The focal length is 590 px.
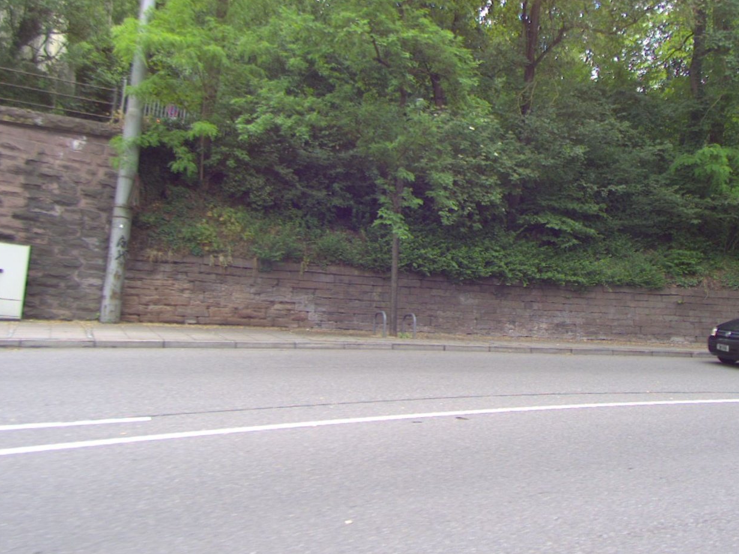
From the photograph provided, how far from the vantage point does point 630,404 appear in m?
6.91

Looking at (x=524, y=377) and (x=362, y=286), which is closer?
(x=524, y=377)

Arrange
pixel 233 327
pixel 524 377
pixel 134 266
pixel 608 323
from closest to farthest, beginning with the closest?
pixel 524 377
pixel 233 327
pixel 134 266
pixel 608 323

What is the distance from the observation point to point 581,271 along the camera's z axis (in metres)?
16.6

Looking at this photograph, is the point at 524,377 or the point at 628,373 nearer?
the point at 524,377

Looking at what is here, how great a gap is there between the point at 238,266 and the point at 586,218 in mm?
10159

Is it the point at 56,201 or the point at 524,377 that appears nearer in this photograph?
the point at 524,377

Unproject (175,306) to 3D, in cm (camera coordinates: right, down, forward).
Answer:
(-431, 63, 1325)

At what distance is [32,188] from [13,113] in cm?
151

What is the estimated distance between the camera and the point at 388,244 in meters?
12.9

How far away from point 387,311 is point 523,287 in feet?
13.2

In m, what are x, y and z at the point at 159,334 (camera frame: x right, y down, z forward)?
(-3.36, 0.89, 9.52)

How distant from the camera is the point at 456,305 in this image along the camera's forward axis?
620 inches

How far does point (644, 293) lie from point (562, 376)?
9.92 m

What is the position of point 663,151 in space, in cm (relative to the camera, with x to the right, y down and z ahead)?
(909, -373, 1814)

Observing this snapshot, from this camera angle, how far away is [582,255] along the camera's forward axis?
661 inches

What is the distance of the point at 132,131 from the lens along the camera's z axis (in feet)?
41.6

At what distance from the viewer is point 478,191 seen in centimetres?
1539

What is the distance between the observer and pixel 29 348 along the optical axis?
815 centimetres

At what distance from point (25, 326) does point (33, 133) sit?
474cm

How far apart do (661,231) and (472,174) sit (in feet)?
24.4

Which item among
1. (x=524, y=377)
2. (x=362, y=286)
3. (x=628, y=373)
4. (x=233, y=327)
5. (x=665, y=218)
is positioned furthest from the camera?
(x=665, y=218)

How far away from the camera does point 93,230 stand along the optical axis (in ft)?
40.9
